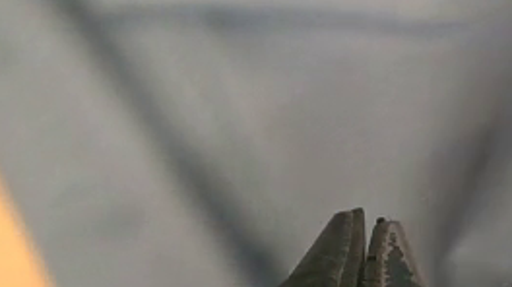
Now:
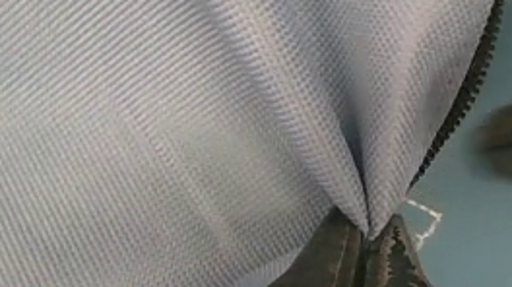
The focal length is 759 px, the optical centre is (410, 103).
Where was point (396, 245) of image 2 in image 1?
on the gripper
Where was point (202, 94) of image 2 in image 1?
hidden
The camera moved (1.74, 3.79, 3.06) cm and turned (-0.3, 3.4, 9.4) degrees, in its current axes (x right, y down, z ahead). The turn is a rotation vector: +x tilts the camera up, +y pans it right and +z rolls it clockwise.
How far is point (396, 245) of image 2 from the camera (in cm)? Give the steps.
Match in image 1: it moves with the camera, so can't triangulate
Depth ≈ 12.1 cm
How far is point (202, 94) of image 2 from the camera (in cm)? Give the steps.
Match in image 1: hidden, so can't triangulate
Depth ≈ 13.8 cm
